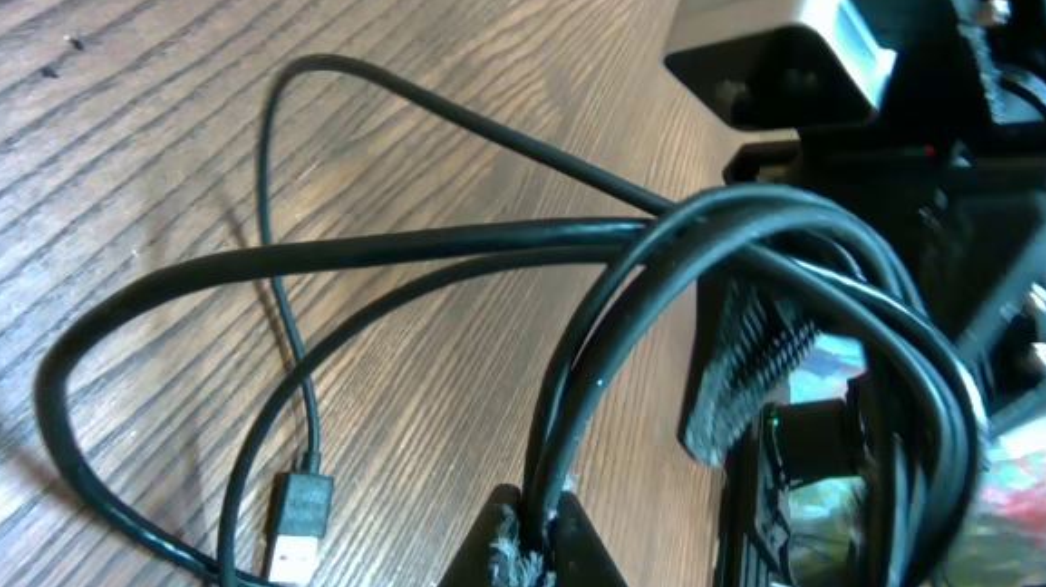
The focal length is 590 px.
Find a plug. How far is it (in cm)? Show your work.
Position in the image: (301, 497)
Opposite edges: (286, 582), (306, 473)
Size in pixels = √((306 − 286)² + (582 − 473)²) = 111 px
Physical size ≈ 3.1 cm
Depth = focal length × physical size / size in pixels = 590 × 3.1 / 111 = 16.5 cm
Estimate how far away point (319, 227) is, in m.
0.208
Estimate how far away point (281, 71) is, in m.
0.208
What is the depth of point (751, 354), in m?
0.176
